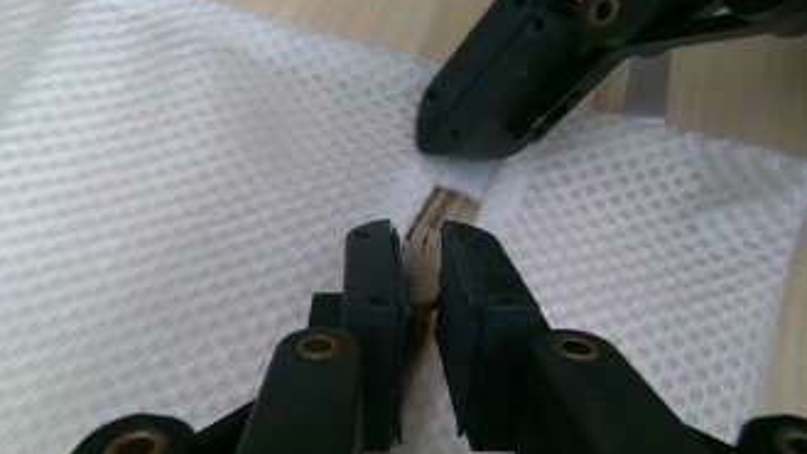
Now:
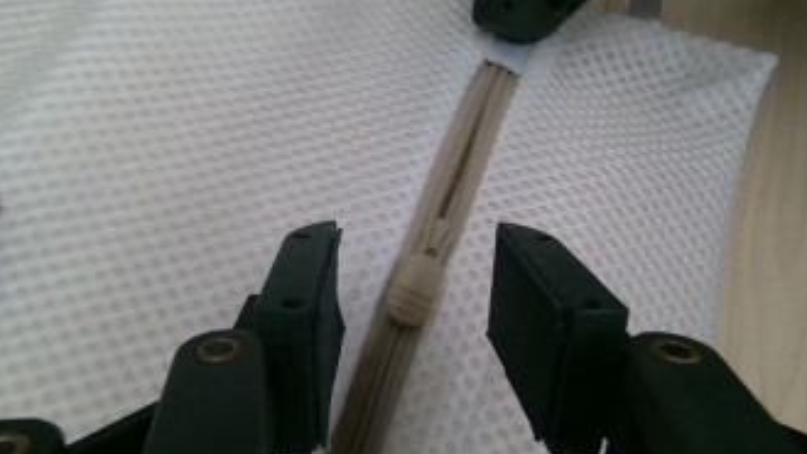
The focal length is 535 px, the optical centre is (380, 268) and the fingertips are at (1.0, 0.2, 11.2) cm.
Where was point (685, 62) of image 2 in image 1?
[700, 172]
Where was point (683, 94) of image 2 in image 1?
[697, 215]
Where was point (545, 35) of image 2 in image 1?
[514, 152]
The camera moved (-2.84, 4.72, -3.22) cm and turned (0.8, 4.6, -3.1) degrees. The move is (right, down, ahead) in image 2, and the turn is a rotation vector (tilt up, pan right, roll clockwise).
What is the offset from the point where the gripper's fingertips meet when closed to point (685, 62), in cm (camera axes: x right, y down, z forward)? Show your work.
In image 1: (700, 172)
Lens distortion: small
Corrected for the turn = (700, 172) rotated by (-0.8, -4.6, 3.1) degrees = (648, 199)
Parallax in y = 199 - 62 = 137 px
Pixels from centre = 199 - 268 = -69 px
Depth = (focal length * move down - pixels from centre * move ahead) / parallax = (535 * 4.72 - (-69) * (-3.22)) / 137 = (2525.2 - 222.18) / 137 = 2303.02 / 137 = 16.8 cm
Right of the camera ≈ 9.7 cm
Down from the camera ≈ -6.6 cm
From the fingertips = (right, down, depth) - fingertips = (9.7, -6.6, 16.8) - (1.0, 0.2, 11.2) = (8.7, -6.8, 5.6) cm
Between the fingers? no
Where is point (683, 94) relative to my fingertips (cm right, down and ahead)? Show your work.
In image 1: (697, 215)
Lens distortion: small
Corrected for the turn = (697, 215) rotated by (-0.8, -4.6, 3.1) degrees = (643, 240)
Parallax in y = 240 - 94 = 146 px
Pixels from centre = 240 - 268 = -28 px
Depth = (focal length * move down - pixels from centre * move ahead) / parallax = (535 * 4.72 - (-28) * (-3.22)) / 146 = (2525.2 - 90.16) / 146 = 2435.04 / 146 = 16.7 cm
Right of the camera ≈ 9.6 cm
Down from the camera ≈ -5.5 cm
From the fingertips = (right, down, depth) - fingertips = (9.6, -5.5, 16.7) - (1.0, 0.2, 11.2) = (8.6, -5.7, 5.5) cm
Between the fingers? no
